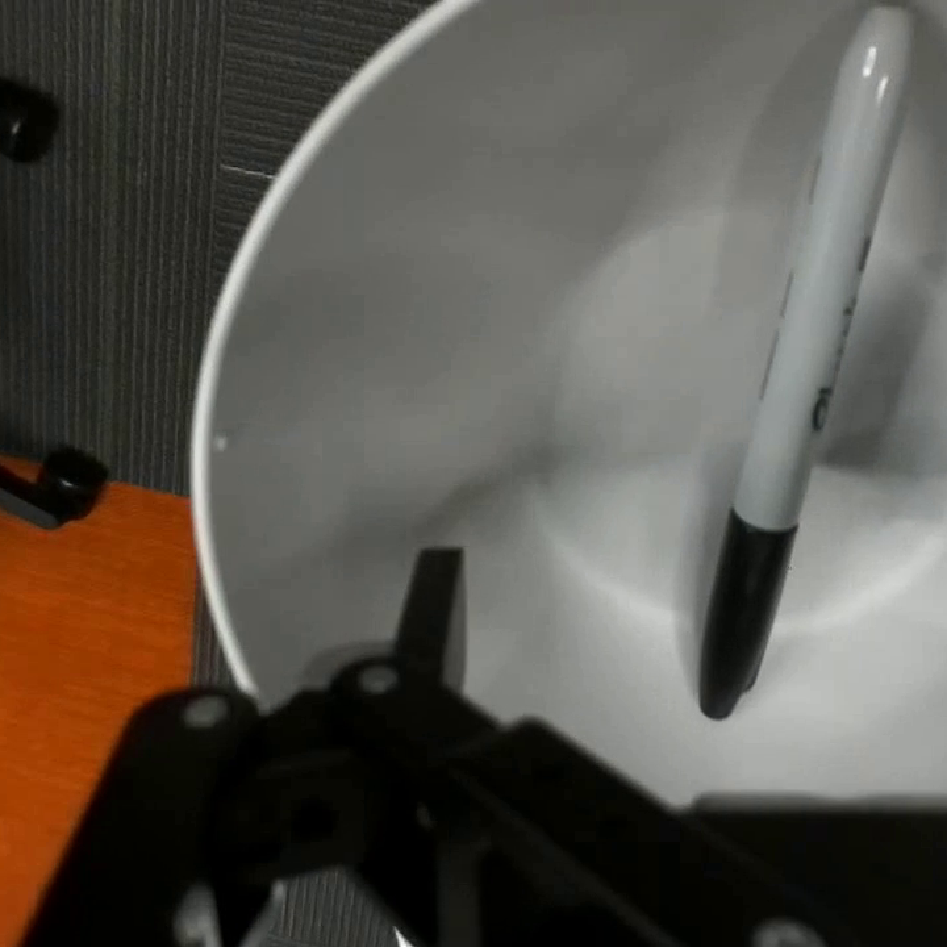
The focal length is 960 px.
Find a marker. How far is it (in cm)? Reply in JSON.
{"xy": [863, 122], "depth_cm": 14.0}
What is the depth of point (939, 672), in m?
0.193
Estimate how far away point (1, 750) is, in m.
1.212
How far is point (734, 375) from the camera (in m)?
0.188
